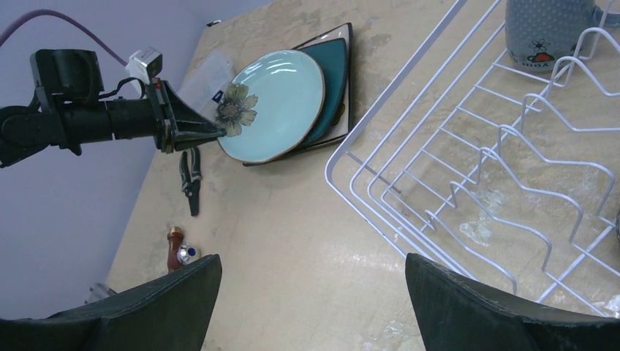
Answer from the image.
**Question:** Going by the picture, should the pale blue mug be shifted left or right to make it more off-centre?
Options: left | right
**Answer:** right

**Question:** If the robot's leftward approach in the camera view was meant to end in line with the pale blue mug, which error did it make, overshot or stopped short?
Options: stopped short | overshot
**Answer:** overshot

